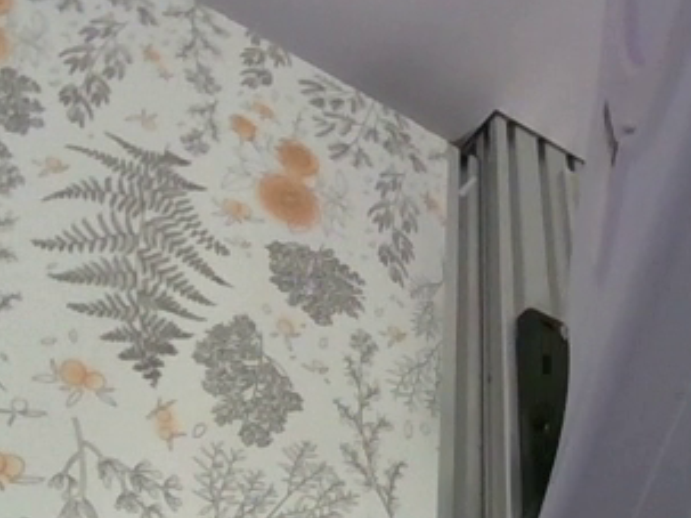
What's the straight distance from point (566, 172) over to point (411, 263)? [inches]
Answer:
9.1 in
Am I right that point (555, 347) is closer to the camera than point (486, 83), or not?
Answer:
yes
Estimate the camera's range to point (534, 108). [inches]
Answer:
30.7 in
Does the camera see point (39, 338) at a greater distance than point (21, 35)?
Answer:
no
What's the distance from my viewpoint to point (566, 172)? [inches]
Answer:
30.9 in
